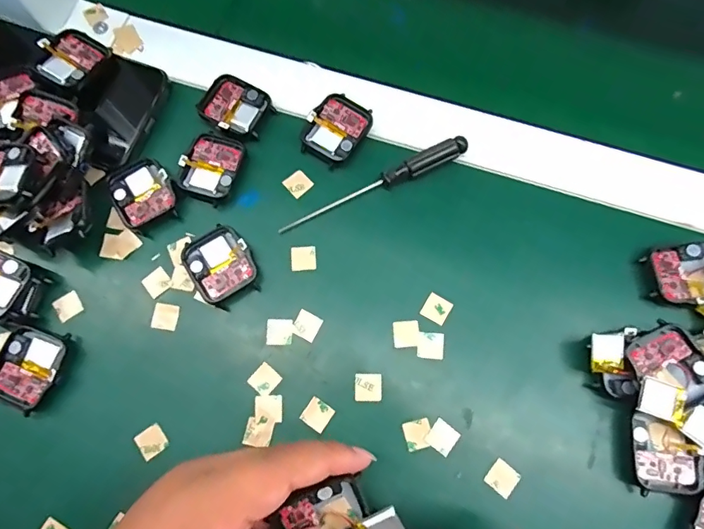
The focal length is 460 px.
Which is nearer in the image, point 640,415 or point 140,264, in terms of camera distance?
point 640,415

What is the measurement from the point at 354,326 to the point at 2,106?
26.6 centimetres

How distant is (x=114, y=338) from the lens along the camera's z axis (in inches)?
11.16

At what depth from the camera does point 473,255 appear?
0.292m

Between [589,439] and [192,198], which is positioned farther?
[192,198]

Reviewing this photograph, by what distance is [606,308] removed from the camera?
0.282 m

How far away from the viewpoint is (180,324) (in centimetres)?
28.2

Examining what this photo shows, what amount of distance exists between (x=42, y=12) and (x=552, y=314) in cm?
39.5

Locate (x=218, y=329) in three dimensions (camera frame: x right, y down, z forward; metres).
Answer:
(-0.081, 0.040, 0.281)

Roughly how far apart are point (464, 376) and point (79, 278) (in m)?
0.249

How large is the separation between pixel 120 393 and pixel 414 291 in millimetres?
186

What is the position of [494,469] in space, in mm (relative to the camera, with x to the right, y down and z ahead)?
(80, 114, 258)

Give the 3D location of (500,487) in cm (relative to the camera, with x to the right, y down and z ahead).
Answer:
(8.2, 12.3, 25.6)

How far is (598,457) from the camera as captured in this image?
26.0 centimetres

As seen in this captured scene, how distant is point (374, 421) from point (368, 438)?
1.0cm

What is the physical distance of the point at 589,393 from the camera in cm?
27.0

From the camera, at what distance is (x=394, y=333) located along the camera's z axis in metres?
0.278

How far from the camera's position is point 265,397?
0.885 ft

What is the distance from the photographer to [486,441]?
0.861 ft

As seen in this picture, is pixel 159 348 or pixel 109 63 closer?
pixel 159 348

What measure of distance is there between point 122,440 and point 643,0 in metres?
0.961
